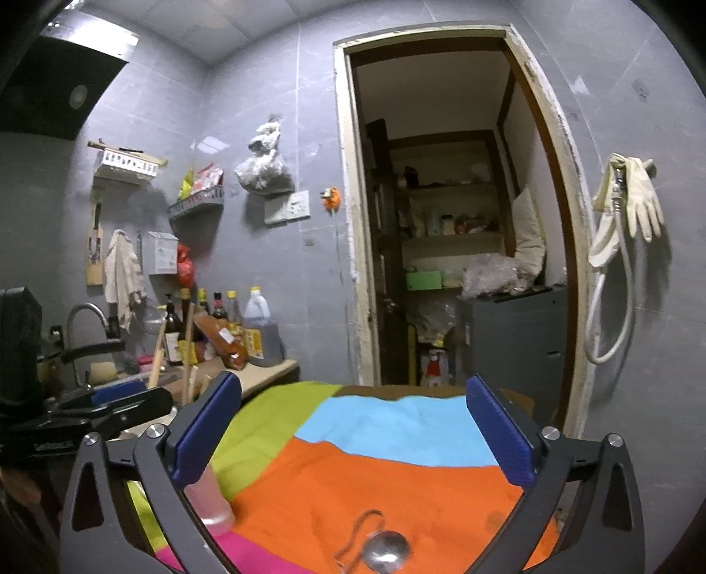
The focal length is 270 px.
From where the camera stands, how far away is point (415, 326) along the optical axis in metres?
2.005

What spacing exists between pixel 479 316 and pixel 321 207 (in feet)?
2.437

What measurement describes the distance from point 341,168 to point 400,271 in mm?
918

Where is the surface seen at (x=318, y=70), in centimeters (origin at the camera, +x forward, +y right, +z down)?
(79.1, -12.6, -88.2)

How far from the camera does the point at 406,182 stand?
1957mm

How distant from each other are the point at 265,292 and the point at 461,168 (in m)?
1.788

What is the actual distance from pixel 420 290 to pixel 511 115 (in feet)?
4.683

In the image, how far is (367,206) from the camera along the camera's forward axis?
2.710ft

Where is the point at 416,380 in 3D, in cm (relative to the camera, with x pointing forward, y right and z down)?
(178.7, 45.9, 59.4)

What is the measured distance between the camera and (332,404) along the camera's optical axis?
0.486 meters

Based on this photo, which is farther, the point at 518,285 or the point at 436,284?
the point at 436,284

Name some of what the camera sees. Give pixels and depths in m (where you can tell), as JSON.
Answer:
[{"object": "hose", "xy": [621, 229]}, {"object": "spoon", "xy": [386, 550]}, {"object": "open doorway", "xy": [455, 247], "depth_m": 1.930}]

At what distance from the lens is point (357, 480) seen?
11.11 inches

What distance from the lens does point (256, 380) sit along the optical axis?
0.688 meters

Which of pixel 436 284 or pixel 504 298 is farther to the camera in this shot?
pixel 436 284

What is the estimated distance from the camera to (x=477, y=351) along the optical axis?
3.366 ft

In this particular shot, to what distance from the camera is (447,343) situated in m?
1.653

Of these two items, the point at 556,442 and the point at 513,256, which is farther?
the point at 513,256
